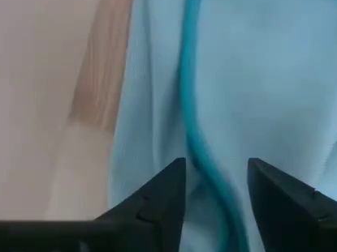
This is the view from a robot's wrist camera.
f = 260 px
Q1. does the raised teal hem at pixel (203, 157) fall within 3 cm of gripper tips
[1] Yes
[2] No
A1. 1

